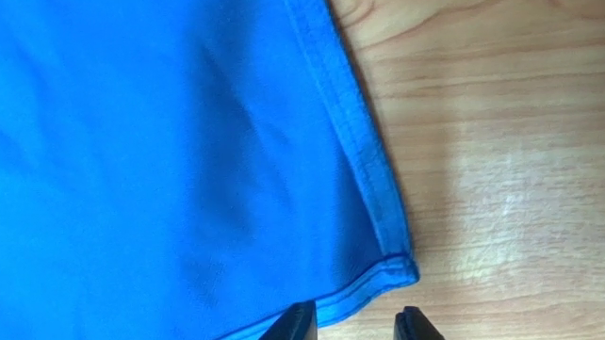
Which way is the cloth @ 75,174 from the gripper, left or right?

Left, no doubt.

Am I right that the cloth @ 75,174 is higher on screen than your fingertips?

Yes.

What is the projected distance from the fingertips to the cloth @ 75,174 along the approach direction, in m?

Around 0.041 m to go.

